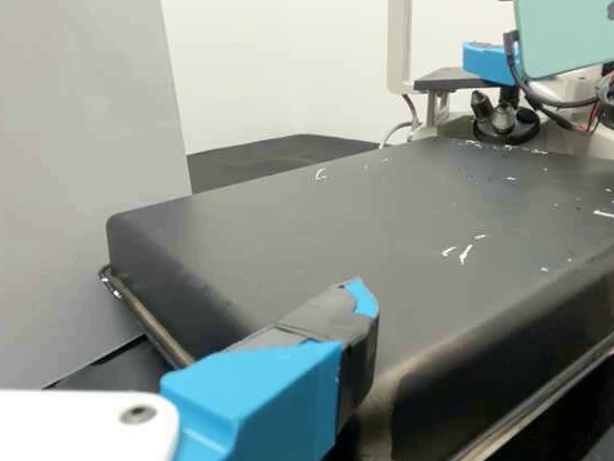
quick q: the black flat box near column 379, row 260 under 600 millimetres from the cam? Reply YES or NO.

YES.

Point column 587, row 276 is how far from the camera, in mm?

About 250 millimetres.

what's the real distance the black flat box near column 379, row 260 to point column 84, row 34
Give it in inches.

About 10.7 inches.

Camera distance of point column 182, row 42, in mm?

About 1292 millimetres.

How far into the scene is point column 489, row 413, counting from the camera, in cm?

About 20.6 centimetres.

